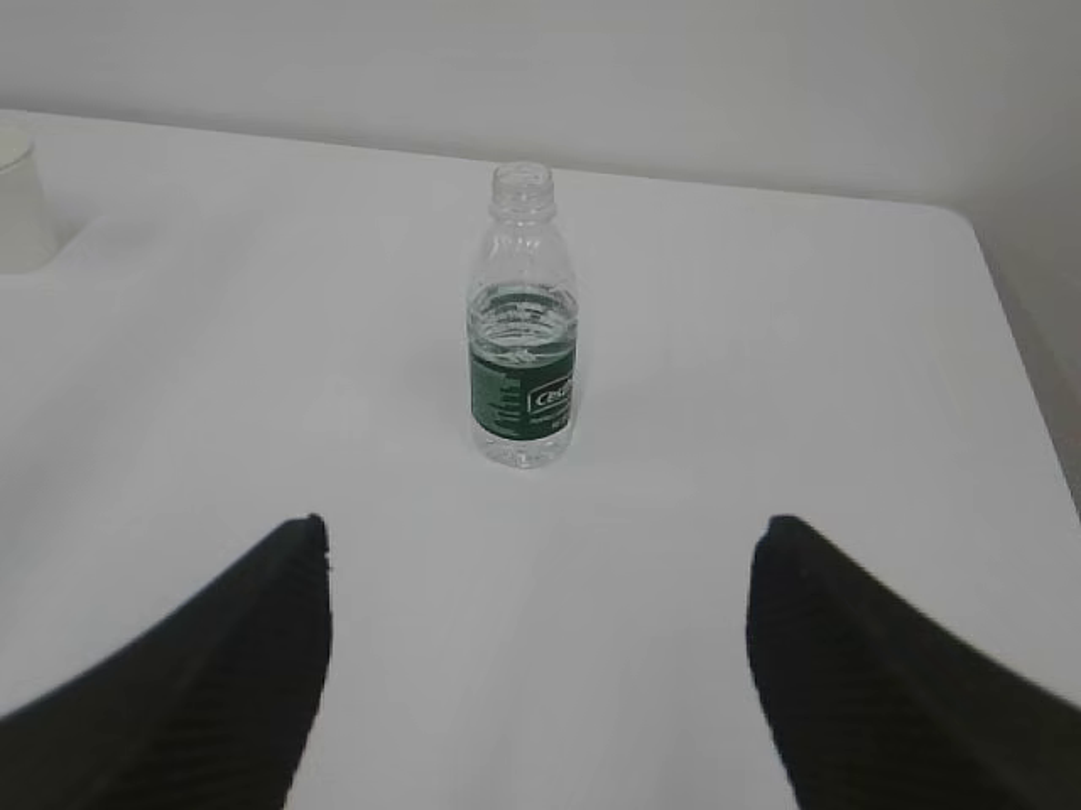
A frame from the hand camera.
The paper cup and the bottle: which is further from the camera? paper cup
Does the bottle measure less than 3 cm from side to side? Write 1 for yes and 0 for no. 0
